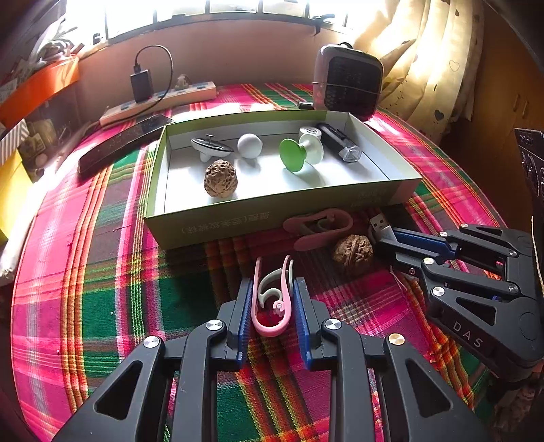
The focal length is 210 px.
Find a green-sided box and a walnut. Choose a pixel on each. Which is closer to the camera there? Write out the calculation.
Green-sided box: at (182, 215), depth ≈ 11.8 cm
Walnut: at (220, 178), depth ≈ 15.2 cm
Compare the depths: 11.8 < 15.2
Closer: green-sided box
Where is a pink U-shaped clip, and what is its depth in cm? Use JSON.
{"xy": [282, 306], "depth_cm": 10.5}
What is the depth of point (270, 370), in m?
0.10
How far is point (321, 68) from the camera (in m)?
0.24
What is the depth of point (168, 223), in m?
0.12
